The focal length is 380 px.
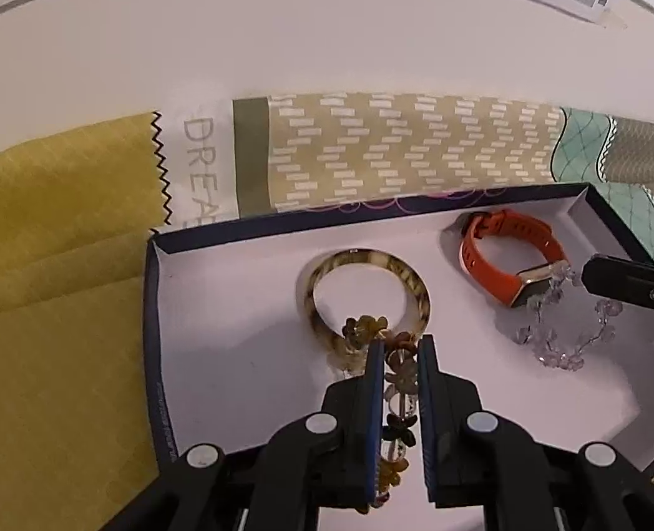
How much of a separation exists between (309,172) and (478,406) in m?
0.213

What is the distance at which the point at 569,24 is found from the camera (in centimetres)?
23.1

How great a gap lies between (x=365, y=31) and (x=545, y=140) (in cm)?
20.4

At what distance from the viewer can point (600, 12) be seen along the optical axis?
220 millimetres

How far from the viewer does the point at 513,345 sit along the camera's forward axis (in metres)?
0.182

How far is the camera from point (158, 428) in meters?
0.121

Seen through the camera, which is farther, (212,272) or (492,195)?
(492,195)

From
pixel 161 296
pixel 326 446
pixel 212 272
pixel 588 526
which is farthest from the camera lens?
pixel 212 272

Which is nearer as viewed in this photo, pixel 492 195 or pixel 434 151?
pixel 492 195

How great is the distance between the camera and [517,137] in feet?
0.963

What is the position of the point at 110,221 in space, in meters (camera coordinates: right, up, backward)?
(-0.149, 0.028, -0.229)

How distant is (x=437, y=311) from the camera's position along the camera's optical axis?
19.2 centimetres

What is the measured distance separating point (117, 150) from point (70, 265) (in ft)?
0.246

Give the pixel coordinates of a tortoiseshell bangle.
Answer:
(327,274)

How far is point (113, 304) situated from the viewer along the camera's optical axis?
7.13 inches

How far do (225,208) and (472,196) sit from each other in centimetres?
16.4

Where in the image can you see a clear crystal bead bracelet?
(551, 339)

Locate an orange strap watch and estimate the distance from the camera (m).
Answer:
(496, 231), 0.227 m

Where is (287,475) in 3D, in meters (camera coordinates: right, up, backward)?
(-0.009, -0.039, -0.065)

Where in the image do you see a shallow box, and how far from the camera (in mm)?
(221, 324), 177 mm

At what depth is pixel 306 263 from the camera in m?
0.199
